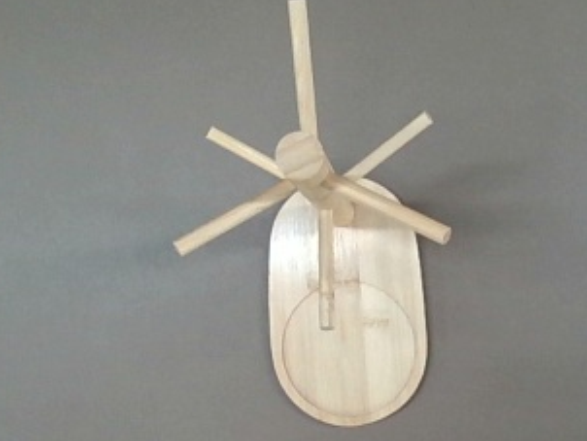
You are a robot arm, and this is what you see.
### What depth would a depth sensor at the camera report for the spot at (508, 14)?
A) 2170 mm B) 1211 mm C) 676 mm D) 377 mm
C)

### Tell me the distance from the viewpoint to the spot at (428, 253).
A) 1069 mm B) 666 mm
B)

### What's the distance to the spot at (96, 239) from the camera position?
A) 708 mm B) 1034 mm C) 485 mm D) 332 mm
A)

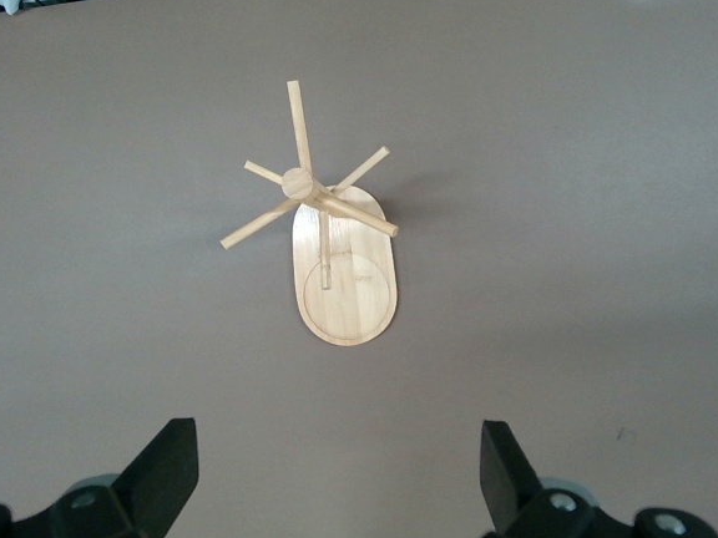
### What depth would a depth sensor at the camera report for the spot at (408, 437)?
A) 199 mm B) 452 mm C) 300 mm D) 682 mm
D)

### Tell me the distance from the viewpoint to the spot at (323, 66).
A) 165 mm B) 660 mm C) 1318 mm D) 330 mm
B)

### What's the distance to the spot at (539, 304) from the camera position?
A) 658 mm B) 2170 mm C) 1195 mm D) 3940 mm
A)

